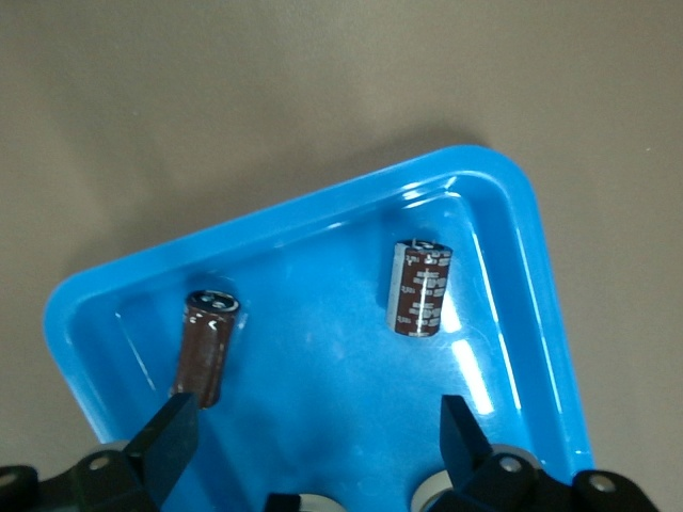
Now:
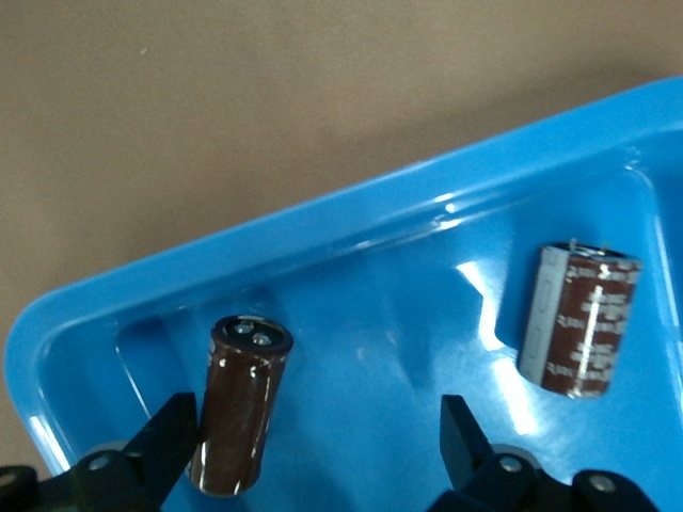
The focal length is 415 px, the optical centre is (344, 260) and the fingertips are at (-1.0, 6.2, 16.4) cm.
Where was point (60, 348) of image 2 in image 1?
[80, 312]
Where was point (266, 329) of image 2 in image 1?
[222, 298]
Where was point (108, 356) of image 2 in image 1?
[111, 318]
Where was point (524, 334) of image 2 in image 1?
[388, 299]
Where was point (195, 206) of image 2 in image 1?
[171, 216]
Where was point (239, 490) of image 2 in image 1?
[206, 407]
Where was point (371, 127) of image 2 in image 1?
[290, 164]
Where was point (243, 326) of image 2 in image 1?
[207, 297]
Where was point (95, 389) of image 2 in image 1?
[102, 341]
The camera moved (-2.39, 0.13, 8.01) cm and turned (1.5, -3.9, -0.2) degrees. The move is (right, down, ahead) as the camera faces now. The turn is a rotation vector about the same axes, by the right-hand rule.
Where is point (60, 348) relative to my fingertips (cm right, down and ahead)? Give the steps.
Same point in image 1: (80, 312)
Lens distortion: small
Without the rotation = (80, 312) rotated by (-1.5, 3.9, 0.2) degrees = (117, 320)
Shift in x = 117 - 60 = 57 px
Pixels from centre = 117 - 344 = -227 px
Depth = (focal length * move right - pixels from centre * move ahead) / shift = (415 * (-2.39) - (-227) * 8.01) / 57 = (-991.85 - (-1818.27)) / 57 = 826.42 / 57 = 14.5 cm
Right of the camera ≈ -10.1 cm
Down from the camera ≈ 3.1 cm
Offset = (right, down, depth) - fingertips = (-10.1, 3.1, 14.5) - (-1.0, 6.2, 16.4) = (-9.1, -3.1, -1.9) cm
Between the fingers? no
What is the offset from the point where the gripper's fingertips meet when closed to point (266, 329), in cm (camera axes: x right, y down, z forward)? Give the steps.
Same point in image 1: (222, 298)
Lens distortion: small
Without the rotation = (222, 298) rotated by (-1.5, 3.9, 0.2) degrees = (252, 308)
Shift in y = 308 - 329 = -21 px
Pixels from centre = 308 - 260 = 48 px
Depth = (focal length * move down - pixels from centre * move ahead) / shift = (415 * 0.13 - 48 * 8.01) / (-21) = (53.95 - 384.48) / (-21) = -330.53 / (-21) = 15.7 cm
Right of the camera = (x - centre x) * depth / focal length = (266 - 344) * 15.7 / 415 = -3.0 cm
Down from the camera = (y - centre y) * depth / focal length = (329 - 260) * 15.7 / 415 = 2.6 cm
Offset = (right, down, depth) - fingertips = (-3.0, 2.6, 15.7) - (-1.0, 6.2, 16.4) = (-2.0, -3.6, -0.7) cm
Between the fingers? no
